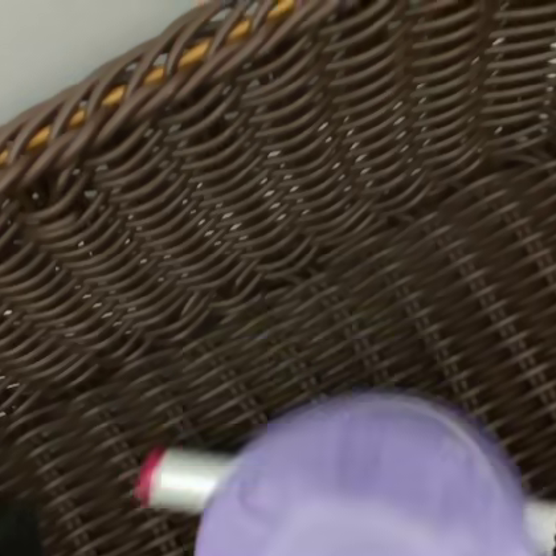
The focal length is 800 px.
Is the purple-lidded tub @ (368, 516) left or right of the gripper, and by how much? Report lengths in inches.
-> 0.7 inches to the right
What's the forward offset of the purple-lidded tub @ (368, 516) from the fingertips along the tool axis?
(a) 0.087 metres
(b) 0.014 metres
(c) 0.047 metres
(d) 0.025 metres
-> (c) 0.047 metres
